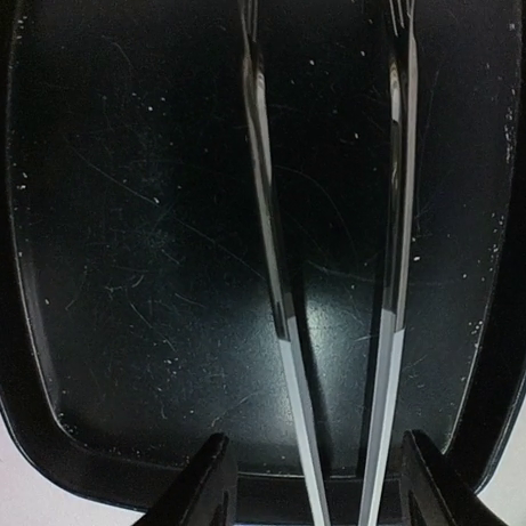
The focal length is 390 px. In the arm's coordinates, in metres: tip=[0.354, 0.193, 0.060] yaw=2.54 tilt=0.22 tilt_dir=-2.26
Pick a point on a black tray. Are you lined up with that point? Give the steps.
Black tray: pixel (119, 291)
Going straight down, the gripper lands at: (314, 343)
Error right in the picture ~ -0.080 m
Error up in the picture ~ 0.024 m
Picture right, in the arm's axes = (cos(yaw), sin(yaw)) = (cos(2.54), sin(2.54)) = (-0.824, 0.566)
Picture up, in the arm's axes = (-sin(yaw), cos(yaw)) = (-0.566, -0.824)
Move = error right * picture right + error up * picture up = -0.080 * (-0.824, 0.566) + 0.024 * (-0.566, -0.824) = (0.052, -0.065) m
Target = tip + move = (0.354, 0.193) + (0.052, -0.065) = (0.406, 0.128) m
Length of the move = sqrt(0.052**2 + (-0.065)**2) = 0.083 m
Lined up (within 0.02 m)? 0.083 >= 0.02, so no
